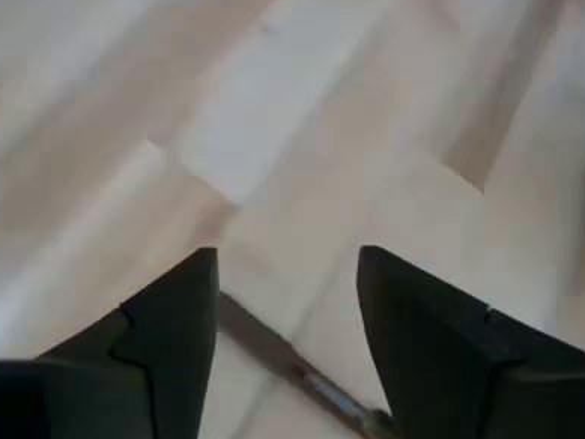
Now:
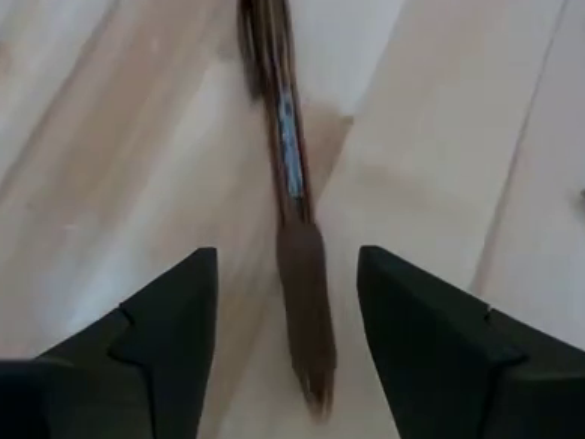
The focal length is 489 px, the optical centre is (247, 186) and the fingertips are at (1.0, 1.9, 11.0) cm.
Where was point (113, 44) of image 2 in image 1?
[75, 109]
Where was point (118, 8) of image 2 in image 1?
[81, 86]
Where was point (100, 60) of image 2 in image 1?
[61, 118]
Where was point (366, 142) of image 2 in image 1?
[240, 227]
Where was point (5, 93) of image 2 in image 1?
out of view
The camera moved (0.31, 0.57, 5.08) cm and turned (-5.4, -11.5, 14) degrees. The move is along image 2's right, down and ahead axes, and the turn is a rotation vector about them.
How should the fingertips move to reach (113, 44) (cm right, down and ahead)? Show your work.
Match in image 1: (75, 109)
Lens distortion: small
Corrected for the turn = (75, 109) rotated by (5.4, 11.5, -14) degrees = (159, 98)
Shift in y = 98 - 44 = 54 px
Pixels from centre = 98 - 186 = -88 px
Depth = (focal length · move down - pixels from centre · move ahead) / shift = (489 · 0.57 - (-88) · 5.08) / 54 = (278.73 - (-447.04)) / 54 = 725.77 / 54 = 13.4 cm
Right of the camera = (x - centre x) · depth / focal length = (113 - 247) · 13.4 / 489 = -3.7 cm
Down from the camera = (y - centre y) · depth / focal length = (44 - 186) · 13.4 / 489 = -3.9 cm
Offset = (right, down, depth) - fingertips = (-3.7, -3.9, 13.4) - (1.0, 1.9, 11.0) = (-4.7, -5.8, 2.4) cm
Between the fingers? no
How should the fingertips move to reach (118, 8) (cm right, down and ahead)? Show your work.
Match in image 1: (81, 86)
Lens distortion: small
Corrected for the turn = (81, 86) rotated by (5.4, 11.5, -14) degrees = (158, 74)
Shift in y = 74 - 8 = 66 px
Pixels from centre = 74 - 186 = -112 px
Depth = (focal length · move down - pixels from centre · move ahead) / shift = (489 · 0.57 - (-112) · 5.08) / 66 = (278.73 - (-568.96)) / 66 = 847.69 / 66 = 12.8 cm
Right of the camera = (x - centre x) · depth / focal length = (118 - 247) · 12.8 / 489 = -3.4 cm
Down from the camera = (y - centre y) · depth / focal length = (8 - 186) · 12.8 / 489 = -4.7 cm
Offset = (right, down, depth) - fingertips = (-3.4, -4.7, 12.8) - (1.0, 1.9, 11.0) = (-4.4, -6.6, 1.8) cm
Between the fingers? no
